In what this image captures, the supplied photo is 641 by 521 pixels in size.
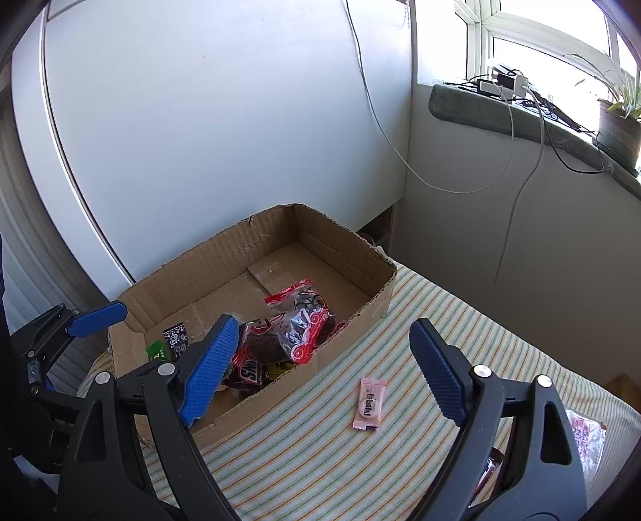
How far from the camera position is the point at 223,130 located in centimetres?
24.0

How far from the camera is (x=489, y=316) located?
557 millimetres

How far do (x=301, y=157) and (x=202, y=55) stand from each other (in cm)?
20.7

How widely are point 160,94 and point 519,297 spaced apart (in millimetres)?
767

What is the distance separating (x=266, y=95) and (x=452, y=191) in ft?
1.491

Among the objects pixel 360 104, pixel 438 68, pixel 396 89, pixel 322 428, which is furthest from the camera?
pixel 438 68

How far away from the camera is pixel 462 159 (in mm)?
449

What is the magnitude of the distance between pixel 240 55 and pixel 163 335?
1.073 ft

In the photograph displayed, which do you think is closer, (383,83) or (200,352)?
(200,352)

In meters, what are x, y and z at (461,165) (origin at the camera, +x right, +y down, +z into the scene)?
(0.309, -0.194, 0.459)

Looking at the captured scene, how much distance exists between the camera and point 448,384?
6.8 cm

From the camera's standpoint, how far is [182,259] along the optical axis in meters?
0.238

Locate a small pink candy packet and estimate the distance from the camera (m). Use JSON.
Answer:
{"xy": [369, 404], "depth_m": 0.174}

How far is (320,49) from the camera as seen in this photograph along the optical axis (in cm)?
26.1

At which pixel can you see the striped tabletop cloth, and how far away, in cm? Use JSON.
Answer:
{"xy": [304, 453], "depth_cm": 14.9}

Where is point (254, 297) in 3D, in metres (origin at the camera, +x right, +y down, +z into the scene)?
(-0.075, 0.050, 0.266)

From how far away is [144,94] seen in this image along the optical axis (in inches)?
6.06

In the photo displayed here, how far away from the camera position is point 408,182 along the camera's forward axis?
0.599 m

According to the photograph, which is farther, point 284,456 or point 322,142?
point 322,142
